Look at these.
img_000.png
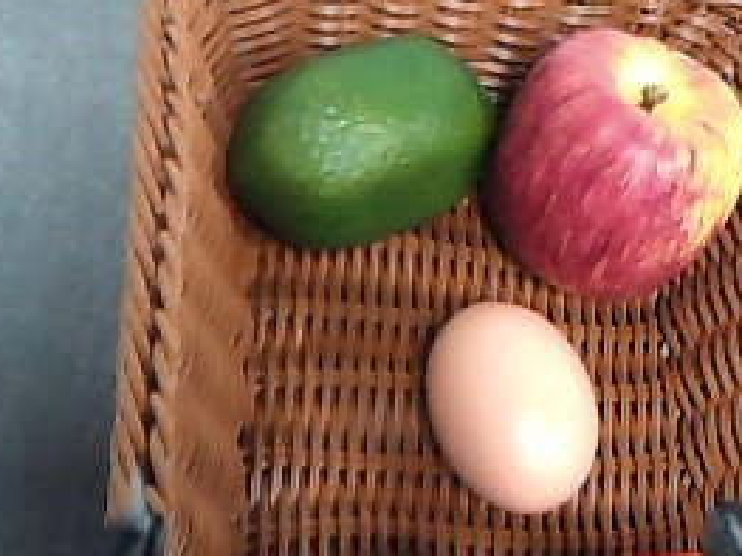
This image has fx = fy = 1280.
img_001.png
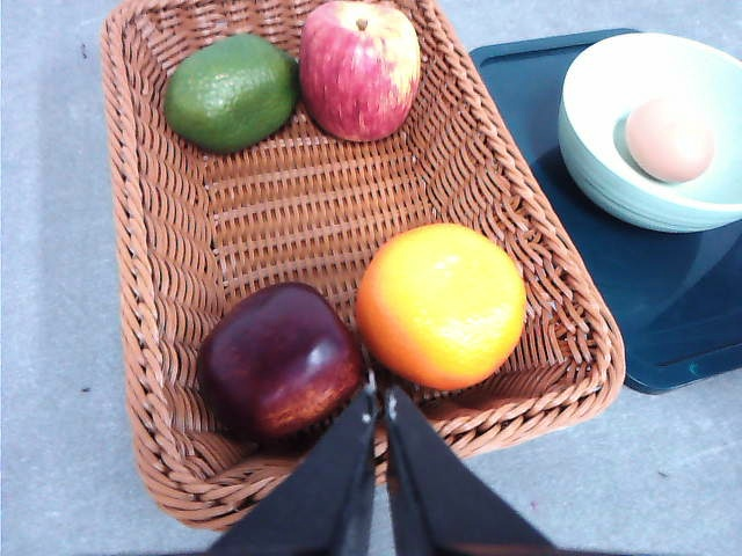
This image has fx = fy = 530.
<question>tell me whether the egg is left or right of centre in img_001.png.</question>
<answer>right</answer>
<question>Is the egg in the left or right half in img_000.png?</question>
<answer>right</answer>
